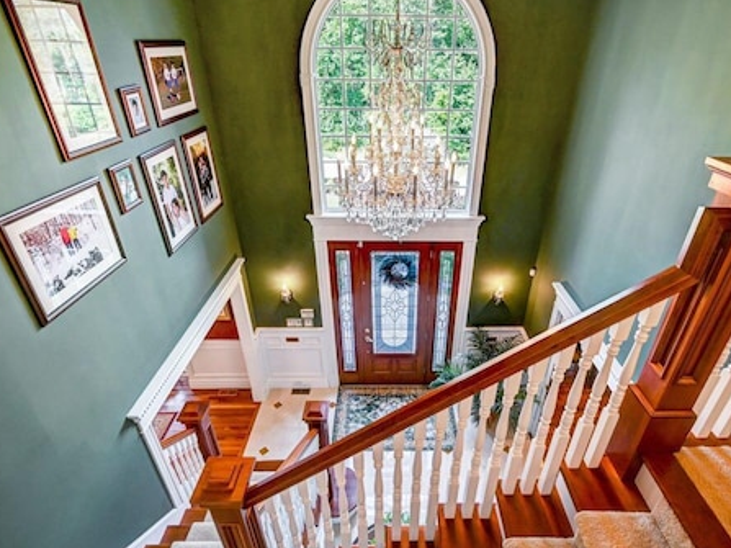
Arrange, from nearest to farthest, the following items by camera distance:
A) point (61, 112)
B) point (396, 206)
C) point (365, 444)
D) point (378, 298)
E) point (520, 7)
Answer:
point (365, 444) < point (61, 112) < point (396, 206) < point (520, 7) < point (378, 298)

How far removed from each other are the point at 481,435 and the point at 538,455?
0.21m

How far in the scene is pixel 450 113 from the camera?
170 inches

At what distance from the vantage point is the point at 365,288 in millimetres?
5055

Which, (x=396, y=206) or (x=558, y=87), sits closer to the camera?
(x=396, y=206)

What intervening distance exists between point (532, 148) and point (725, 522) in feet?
12.4

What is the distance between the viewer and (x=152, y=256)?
10.4 ft

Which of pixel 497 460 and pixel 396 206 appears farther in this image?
pixel 396 206

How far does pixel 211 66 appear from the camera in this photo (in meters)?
4.12

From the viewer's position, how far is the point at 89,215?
2522mm

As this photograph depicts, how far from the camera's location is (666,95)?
269 centimetres

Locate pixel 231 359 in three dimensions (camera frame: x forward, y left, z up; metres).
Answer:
(5.61, 1.71, -1.12)

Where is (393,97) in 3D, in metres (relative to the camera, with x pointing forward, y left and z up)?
(2.88, -0.20, 1.16)

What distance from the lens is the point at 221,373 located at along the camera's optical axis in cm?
569

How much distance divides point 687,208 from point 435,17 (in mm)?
2797

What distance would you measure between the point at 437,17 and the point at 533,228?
2.33 m

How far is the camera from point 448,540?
5.01 ft

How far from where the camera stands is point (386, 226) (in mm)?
3342

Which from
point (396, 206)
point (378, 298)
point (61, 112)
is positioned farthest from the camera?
point (378, 298)

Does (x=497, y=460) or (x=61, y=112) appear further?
(x=61, y=112)

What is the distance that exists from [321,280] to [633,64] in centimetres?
353

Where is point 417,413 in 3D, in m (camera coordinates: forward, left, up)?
(1.33, -0.17, -0.45)

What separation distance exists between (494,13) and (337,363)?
4.13 metres
